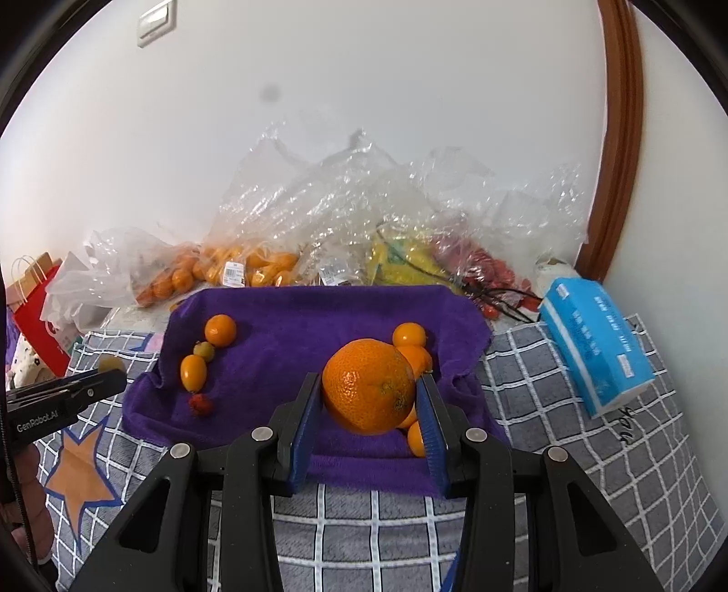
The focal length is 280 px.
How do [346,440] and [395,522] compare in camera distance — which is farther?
[346,440]

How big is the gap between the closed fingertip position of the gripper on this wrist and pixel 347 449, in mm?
119

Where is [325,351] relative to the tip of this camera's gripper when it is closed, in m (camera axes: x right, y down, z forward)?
(-0.048, 0.007, 0.168)

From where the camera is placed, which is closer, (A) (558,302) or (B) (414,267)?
(A) (558,302)

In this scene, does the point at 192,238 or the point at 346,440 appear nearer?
the point at 346,440

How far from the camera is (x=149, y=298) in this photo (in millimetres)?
367

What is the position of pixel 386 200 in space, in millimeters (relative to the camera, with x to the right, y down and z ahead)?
(20, -133, 322)

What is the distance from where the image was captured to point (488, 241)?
35.6 cm

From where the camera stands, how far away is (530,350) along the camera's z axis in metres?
0.27

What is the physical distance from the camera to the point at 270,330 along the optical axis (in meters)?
0.32

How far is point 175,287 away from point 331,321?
293 millimetres

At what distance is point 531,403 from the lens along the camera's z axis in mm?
231

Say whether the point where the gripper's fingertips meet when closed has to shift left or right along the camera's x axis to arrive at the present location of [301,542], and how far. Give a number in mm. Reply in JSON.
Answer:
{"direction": "left", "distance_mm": 52}

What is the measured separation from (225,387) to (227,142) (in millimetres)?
357

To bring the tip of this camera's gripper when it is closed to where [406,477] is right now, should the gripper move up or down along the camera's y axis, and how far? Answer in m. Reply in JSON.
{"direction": "down", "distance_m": 0.084}

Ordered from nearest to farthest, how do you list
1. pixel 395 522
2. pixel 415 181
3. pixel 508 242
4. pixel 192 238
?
pixel 395 522 → pixel 415 181 → pixel 508 242 → pixel 192 238

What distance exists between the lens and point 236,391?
25.8cm

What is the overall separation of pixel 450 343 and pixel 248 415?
208 mm

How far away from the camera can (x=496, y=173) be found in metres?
0.37

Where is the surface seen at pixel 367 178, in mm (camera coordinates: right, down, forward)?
(-2, -170, 336)

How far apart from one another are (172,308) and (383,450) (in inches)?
14.97

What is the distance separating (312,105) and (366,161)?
4.67 inches

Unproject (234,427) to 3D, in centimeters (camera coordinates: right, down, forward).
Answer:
(-12.7, 11.0, 22.6)

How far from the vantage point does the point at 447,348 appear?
263 mm

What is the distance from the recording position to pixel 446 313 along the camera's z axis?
291mm

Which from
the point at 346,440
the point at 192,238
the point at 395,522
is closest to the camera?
the point at 395,522

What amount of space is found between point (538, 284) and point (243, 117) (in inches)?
19.99
